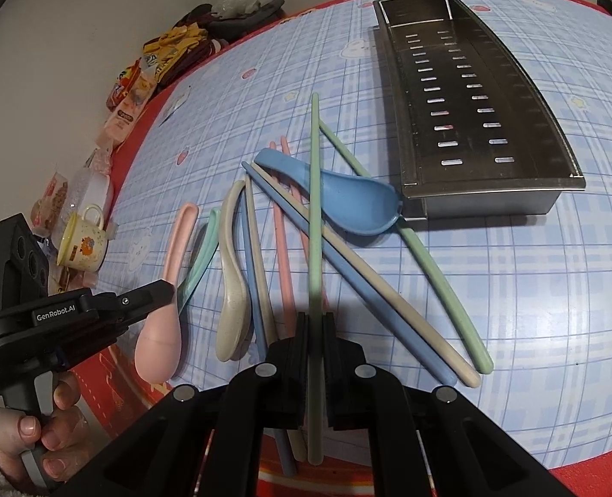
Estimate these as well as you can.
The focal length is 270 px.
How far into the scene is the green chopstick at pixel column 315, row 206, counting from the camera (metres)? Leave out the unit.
0.153

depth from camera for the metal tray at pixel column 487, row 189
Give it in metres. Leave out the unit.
0.093

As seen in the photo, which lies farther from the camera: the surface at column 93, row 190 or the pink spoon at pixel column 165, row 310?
surface at column 93, row 190

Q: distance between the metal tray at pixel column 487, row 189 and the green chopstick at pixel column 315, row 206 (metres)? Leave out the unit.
0.094

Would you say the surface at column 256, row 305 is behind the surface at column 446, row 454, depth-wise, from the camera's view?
Yes

